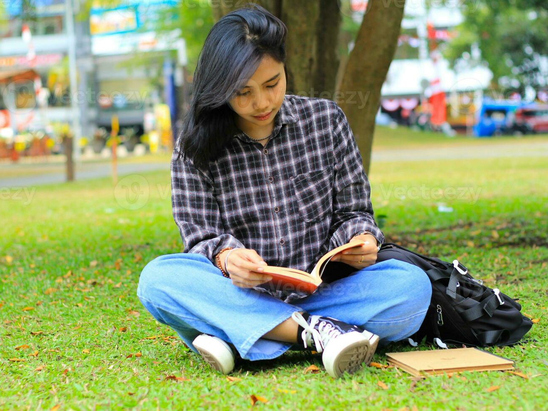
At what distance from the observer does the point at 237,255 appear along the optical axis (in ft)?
7.88

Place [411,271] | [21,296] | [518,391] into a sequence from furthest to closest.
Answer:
[21,296], [411,271], [518,391]

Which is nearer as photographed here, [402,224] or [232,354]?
[232,354]

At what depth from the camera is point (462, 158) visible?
647 inches

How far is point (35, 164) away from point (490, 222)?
1977cm

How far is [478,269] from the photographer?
451cm

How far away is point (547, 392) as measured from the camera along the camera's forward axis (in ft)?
7.13

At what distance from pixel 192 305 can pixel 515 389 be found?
1146 millimetres

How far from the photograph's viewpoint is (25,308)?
13.2ft

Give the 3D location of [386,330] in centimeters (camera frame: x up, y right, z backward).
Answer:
(-48, 43, -262)

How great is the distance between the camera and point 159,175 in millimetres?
15056

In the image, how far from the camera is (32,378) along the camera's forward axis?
8.62 feet

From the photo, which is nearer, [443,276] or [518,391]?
[518,391]

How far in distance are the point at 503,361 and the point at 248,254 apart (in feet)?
3.25

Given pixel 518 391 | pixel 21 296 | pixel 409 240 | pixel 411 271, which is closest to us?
pixel 518 391

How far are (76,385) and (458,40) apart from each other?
27.9m

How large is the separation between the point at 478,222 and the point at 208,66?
15.1 ft

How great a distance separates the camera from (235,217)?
271cm

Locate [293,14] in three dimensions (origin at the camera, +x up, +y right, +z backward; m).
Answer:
(1.40, 0.14, -4.97)

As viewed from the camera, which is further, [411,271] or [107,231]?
[107,231]

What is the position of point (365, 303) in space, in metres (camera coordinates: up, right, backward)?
(-0.37, 0.35, -2.59)

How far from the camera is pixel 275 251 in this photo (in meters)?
2.68

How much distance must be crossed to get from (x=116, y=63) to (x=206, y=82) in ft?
121
